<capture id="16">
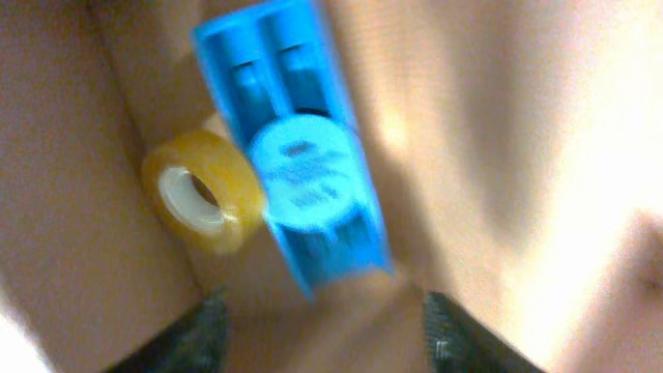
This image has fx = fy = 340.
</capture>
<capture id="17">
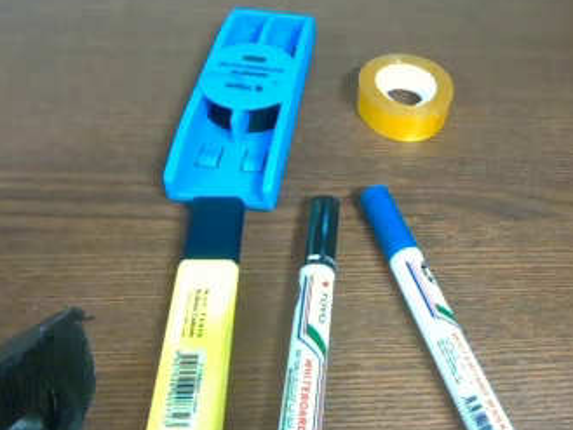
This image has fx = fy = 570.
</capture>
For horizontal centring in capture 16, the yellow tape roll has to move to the right.
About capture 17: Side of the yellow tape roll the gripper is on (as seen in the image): left
